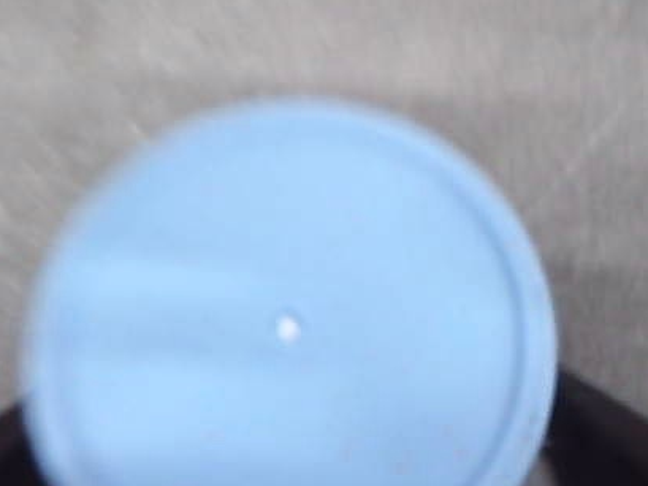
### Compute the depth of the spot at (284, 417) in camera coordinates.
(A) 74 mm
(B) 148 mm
A

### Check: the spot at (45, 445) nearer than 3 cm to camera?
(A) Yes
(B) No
B

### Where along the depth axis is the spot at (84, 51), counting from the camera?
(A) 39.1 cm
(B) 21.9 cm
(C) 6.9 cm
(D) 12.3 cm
B

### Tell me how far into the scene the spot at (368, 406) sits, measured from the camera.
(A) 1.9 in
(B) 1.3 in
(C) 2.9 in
C

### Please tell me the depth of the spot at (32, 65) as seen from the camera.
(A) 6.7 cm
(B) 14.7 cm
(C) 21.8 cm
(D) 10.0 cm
C

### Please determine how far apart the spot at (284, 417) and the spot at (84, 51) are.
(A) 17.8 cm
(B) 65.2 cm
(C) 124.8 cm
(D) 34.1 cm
A

